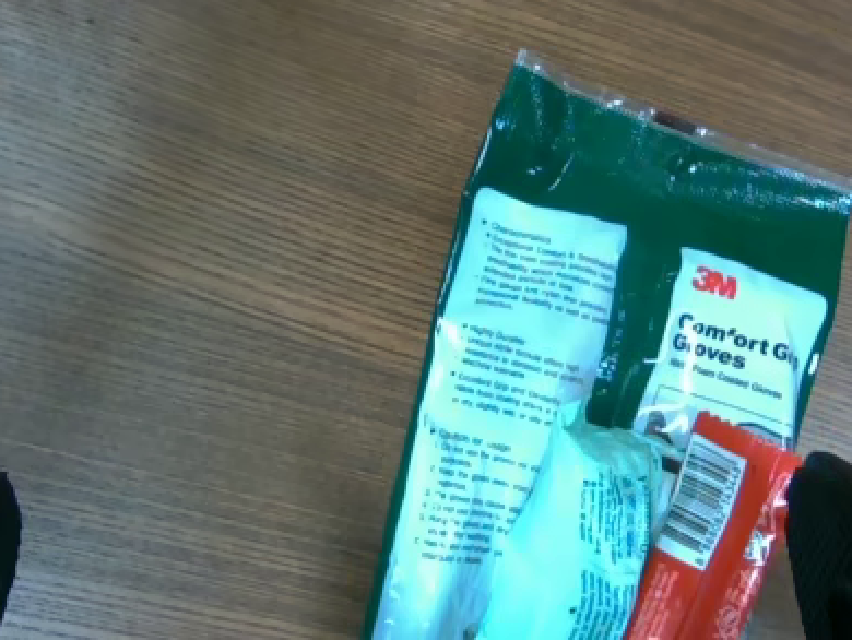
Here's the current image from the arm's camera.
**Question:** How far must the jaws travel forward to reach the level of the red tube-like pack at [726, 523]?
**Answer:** About 65 millimetres.

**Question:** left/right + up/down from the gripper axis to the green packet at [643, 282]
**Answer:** Aligning the claw with the green packet at [643, 282] in the gripper's frame takes 73 millimetres right and 39 millimetres down.

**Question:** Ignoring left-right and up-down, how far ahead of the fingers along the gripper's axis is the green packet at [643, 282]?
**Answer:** Looks like 131 millimetres.

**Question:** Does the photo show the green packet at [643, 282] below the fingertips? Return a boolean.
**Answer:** False.

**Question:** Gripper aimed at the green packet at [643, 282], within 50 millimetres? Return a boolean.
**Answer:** False

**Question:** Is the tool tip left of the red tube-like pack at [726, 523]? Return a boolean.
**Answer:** True

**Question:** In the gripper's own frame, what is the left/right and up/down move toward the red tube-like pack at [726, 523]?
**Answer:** The gripper should go 82 millimetres right and 75 millimetres down.

